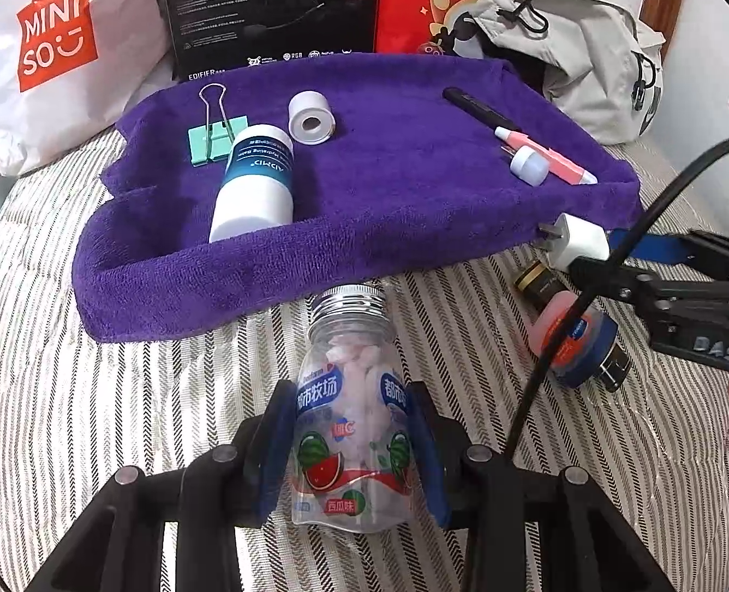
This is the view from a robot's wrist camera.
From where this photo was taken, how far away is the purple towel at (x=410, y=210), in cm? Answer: 13 cm.
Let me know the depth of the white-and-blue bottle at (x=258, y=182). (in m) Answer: 0.13 m.
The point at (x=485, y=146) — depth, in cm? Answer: 22 cm.
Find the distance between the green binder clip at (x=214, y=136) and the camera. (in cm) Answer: 19 cm.
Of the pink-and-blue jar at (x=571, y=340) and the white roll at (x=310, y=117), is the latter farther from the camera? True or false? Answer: True.
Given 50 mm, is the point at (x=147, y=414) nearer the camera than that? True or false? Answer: False.
